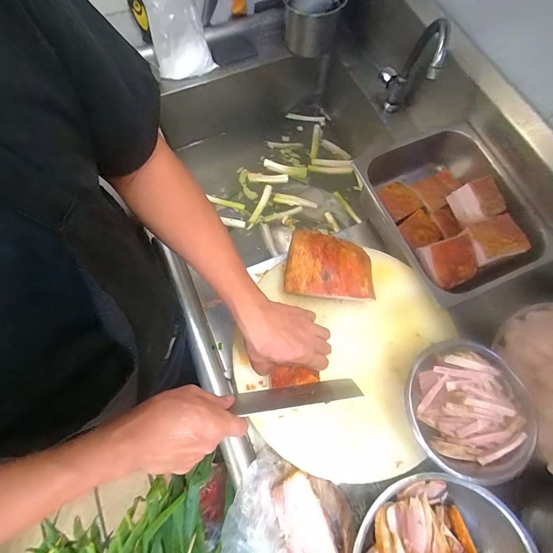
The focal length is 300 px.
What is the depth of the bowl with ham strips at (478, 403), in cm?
43.3
